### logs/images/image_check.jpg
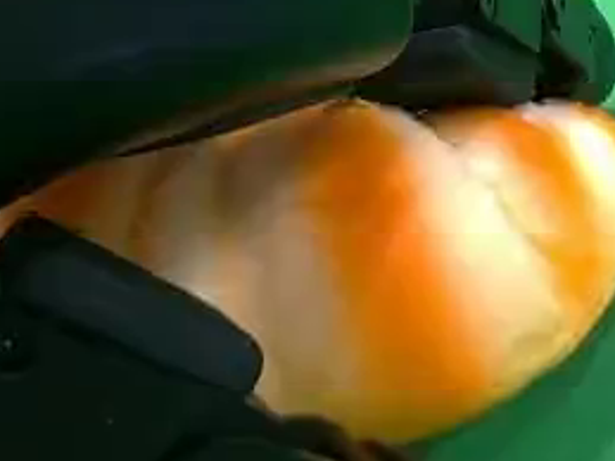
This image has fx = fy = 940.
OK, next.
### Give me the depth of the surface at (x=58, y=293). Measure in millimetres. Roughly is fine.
83 mm

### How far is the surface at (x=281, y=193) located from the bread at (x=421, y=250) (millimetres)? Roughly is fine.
18 mm

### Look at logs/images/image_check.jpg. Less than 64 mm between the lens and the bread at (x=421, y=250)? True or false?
False

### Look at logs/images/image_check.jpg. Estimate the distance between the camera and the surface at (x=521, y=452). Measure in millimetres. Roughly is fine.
134 mm

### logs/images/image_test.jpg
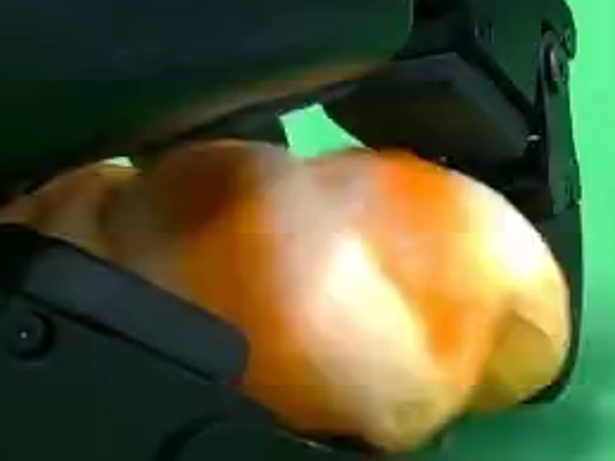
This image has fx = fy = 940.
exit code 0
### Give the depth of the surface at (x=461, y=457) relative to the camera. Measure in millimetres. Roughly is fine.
148 mm

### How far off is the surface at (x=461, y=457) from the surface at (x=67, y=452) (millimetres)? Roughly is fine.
81 mm

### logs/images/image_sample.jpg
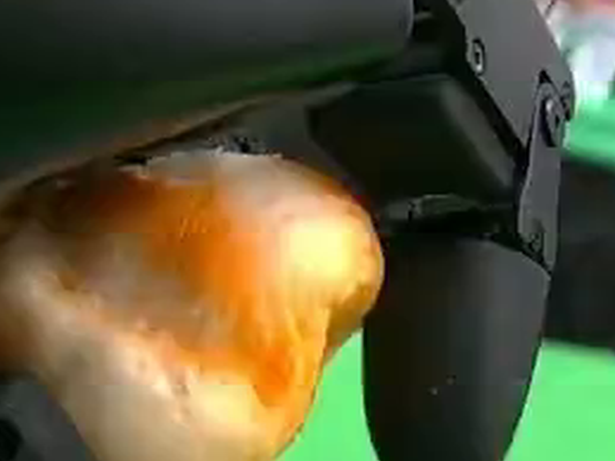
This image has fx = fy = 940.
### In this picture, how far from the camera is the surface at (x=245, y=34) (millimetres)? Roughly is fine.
75 mm

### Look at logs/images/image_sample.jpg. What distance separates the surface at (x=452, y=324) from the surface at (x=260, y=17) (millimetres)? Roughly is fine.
63 mm

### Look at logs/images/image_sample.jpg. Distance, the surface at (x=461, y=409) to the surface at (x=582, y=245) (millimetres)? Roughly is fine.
783 mm

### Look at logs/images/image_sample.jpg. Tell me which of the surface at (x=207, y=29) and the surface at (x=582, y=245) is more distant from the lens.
The surface at (x=582, y=245)

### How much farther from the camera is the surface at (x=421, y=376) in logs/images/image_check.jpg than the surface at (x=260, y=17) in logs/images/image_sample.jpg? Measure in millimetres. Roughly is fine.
41 mm

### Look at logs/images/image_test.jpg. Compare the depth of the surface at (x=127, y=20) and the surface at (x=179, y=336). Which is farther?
The surface at (x=179, y=336)

